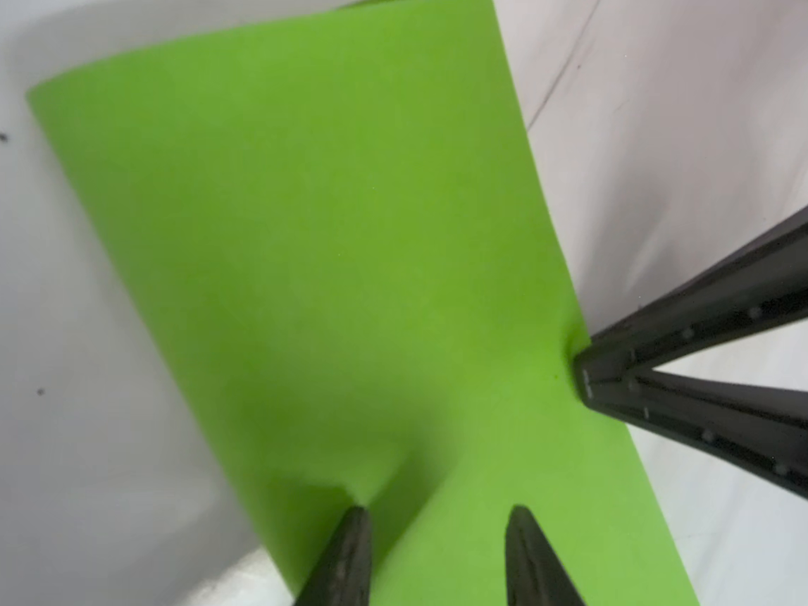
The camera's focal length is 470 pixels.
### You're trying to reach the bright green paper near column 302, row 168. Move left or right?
Left.

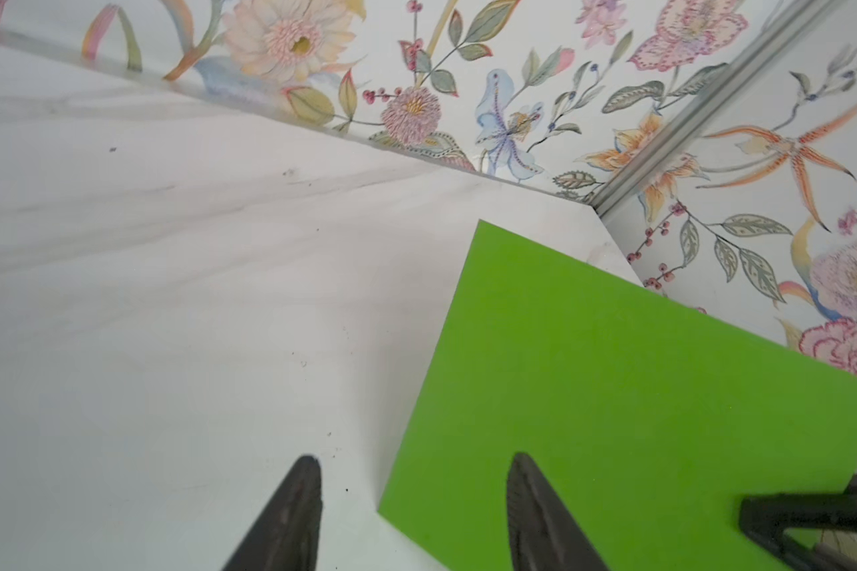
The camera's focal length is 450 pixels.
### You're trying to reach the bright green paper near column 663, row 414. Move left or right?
Right.

